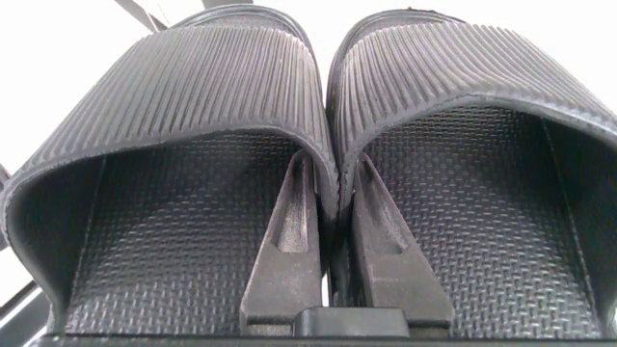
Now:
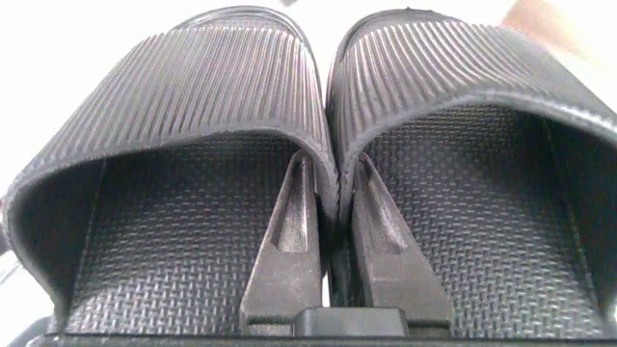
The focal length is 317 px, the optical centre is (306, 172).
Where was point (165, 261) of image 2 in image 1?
moved
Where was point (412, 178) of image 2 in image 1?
moved
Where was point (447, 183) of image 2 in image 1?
moved
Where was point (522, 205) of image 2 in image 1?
moved
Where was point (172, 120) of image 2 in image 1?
moved
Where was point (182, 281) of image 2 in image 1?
moved
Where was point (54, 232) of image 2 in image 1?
on the gripper
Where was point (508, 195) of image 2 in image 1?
moved
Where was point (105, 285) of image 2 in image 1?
moved
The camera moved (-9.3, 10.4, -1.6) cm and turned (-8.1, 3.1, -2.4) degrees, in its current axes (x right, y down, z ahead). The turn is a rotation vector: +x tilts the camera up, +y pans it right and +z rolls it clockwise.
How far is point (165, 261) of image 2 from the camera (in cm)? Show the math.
Match in image 1: it moved, so can't triangulate
Depth by eye ≈ 10.3 cm
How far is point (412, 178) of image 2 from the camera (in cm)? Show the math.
Match in image 1: it moved, so can't triangulate
Depth by eye ≈ 12.1 cm
